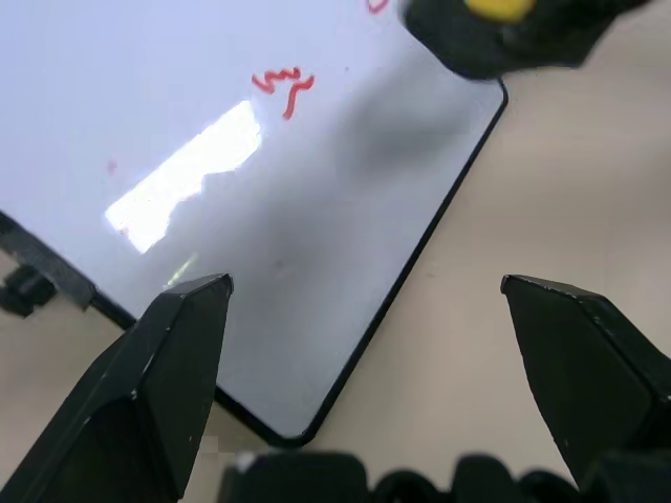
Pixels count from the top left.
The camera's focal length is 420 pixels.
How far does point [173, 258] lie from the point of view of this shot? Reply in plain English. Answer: 15.2 centimeters.
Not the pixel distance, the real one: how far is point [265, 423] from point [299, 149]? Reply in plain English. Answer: Straight line: 11.8 centimeters.
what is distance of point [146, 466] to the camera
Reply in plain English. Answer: Looks like 6.4 centimeters.
